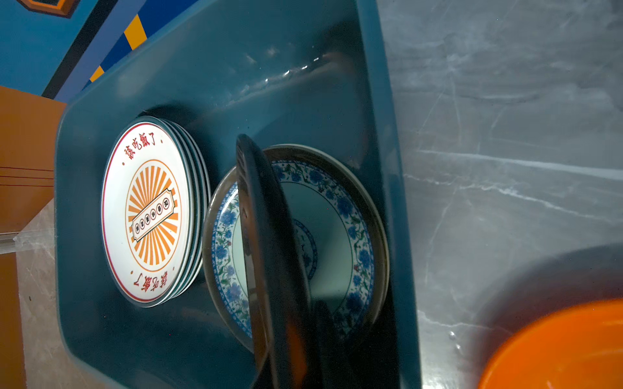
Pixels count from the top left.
Which is more close to camera, pixel (108, 365) or pixel (543, 366)?
Answer: Pixel (543, 366)
Can you tell how far pixel (455, 374) is from the camera, in mm?
Answer: Approx. 134 millimetres
Which of the two, pixel (138, 172) or pixel (549, 174), is further from the camera?
Answer: Pixel (138, 172)
